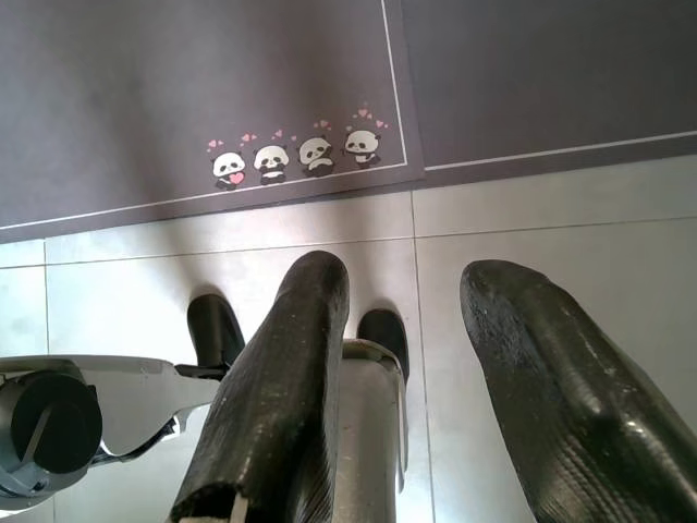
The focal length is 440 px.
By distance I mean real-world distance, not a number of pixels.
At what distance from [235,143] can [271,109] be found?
7.2cm

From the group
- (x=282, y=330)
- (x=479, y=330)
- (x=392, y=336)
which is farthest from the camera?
(x=392, y=336)

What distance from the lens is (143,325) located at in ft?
2.193

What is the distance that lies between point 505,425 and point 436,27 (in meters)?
0.629

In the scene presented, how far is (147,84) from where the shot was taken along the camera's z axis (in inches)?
26.01

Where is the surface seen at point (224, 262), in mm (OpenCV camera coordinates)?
(-179, 17, 649)

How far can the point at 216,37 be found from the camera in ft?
2.113

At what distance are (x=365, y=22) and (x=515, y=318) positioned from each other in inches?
24.92

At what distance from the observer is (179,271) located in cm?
66.0

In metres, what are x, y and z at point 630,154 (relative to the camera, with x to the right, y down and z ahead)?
(0.380, -0.127, 0.580)

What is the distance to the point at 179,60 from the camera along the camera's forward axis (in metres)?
0.653

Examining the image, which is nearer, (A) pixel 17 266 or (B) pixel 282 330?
(B) pixel 282 330

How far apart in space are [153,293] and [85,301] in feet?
0.382

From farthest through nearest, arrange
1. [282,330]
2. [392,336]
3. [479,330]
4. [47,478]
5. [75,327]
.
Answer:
[75,327]
[392,336]
[47,478]
[479,330]
[282,330]

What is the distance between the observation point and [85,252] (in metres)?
0.684

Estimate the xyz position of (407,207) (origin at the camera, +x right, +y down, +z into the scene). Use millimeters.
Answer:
(87, -60, 614)

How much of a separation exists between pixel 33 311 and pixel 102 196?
0.220 metres

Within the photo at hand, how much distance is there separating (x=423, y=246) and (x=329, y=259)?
0.535 meters

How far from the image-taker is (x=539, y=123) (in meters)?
0.592

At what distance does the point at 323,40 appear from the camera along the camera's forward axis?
62.1 centimetres

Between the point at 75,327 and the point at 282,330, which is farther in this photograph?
the point at 75,327

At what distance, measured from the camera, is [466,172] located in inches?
23.72
